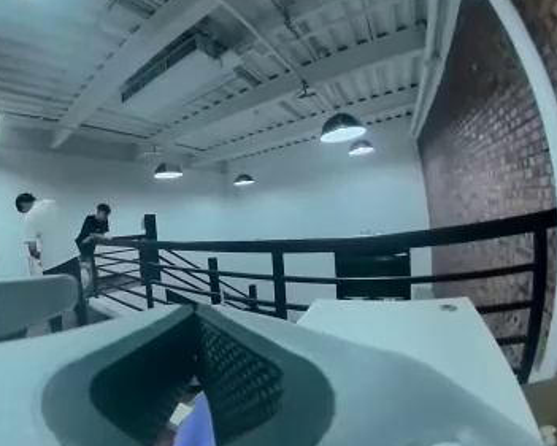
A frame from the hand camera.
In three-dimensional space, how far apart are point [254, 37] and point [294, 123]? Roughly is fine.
3.2 meters
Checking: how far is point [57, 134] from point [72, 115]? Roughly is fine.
0.8 meters
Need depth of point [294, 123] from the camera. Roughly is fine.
5.1 meters
